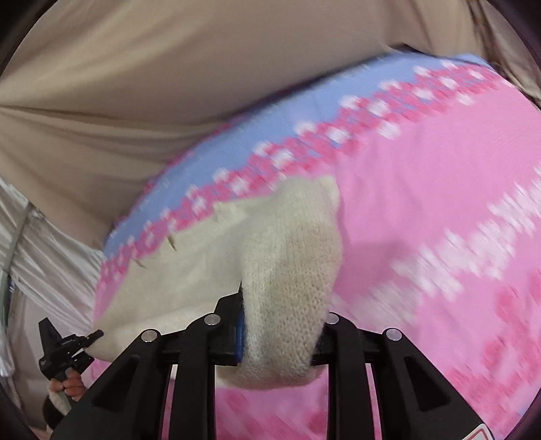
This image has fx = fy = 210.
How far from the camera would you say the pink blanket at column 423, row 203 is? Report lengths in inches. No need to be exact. 8 inches
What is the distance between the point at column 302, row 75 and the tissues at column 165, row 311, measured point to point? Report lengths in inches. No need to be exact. Not in view
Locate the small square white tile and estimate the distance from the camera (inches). Not in frame
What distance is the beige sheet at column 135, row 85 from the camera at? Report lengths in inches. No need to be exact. 13 inches
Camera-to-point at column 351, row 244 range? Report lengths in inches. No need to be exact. 9 inches
